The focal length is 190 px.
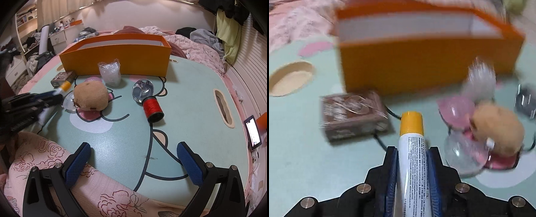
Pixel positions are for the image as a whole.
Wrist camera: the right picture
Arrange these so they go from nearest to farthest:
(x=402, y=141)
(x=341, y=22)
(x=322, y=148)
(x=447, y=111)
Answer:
(x=402, y=141) → (x=322, y=148) → (x=447, y=111) → (x=341, y=22)

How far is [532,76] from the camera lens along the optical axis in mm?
250

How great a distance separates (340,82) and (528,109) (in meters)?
0.225

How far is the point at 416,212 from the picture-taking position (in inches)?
3.30

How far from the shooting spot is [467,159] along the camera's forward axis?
5.35 inches

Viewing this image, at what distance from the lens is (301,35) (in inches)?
19.21

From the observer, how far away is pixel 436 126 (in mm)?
169

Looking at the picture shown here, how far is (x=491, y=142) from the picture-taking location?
12.7 cm

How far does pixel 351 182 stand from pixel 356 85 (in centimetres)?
8.7

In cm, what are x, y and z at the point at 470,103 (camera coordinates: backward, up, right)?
(-17.5, 0.5, 6.8)

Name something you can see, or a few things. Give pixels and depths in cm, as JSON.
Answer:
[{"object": "white printed tube", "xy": [412, 184], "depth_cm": 9.4}, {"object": "brown card box", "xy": [353, 115], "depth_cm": 14.7}]

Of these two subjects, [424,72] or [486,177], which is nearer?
[486,177]

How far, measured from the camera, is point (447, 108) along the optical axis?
169 mm

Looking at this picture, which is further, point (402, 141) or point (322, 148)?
point (322, 148)

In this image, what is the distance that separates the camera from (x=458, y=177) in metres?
0.082

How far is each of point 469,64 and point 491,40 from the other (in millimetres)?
39

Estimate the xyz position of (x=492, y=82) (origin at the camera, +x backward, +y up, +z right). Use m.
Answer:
(-0.175, 0.026, 0.093)

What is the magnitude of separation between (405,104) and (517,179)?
13.0cm
